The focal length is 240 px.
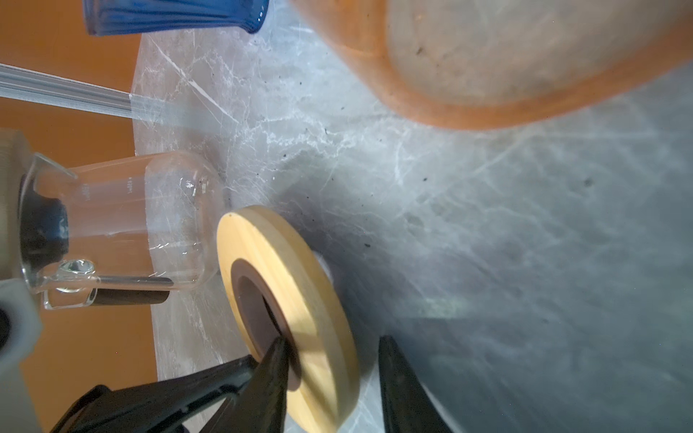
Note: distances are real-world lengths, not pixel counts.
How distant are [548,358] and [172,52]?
0.42m

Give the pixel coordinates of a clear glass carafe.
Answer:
[143,224]

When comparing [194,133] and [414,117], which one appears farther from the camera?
[194,133]

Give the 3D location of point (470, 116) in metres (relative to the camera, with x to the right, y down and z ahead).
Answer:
(0.041, -0.027, 0.075)

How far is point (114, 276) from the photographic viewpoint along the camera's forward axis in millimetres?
193

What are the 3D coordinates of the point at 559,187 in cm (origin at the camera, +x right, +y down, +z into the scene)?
(5.7, -0.5, 6.2)

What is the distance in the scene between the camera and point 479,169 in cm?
7.5

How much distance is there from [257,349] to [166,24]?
16.6 cm

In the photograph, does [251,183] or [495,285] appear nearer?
[495,285]

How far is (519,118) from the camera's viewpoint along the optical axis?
0.220 feet

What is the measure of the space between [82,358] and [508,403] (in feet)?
2.31

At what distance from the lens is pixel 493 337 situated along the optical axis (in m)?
0.07

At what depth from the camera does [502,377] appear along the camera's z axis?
73mm

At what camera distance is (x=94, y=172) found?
177mm

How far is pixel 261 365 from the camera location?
0.08m

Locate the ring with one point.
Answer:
(300, 300)

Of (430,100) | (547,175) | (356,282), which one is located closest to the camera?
(547,175)

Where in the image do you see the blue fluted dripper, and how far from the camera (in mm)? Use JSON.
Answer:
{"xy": [175, 15], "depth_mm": 125}

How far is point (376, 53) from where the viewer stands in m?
0.10
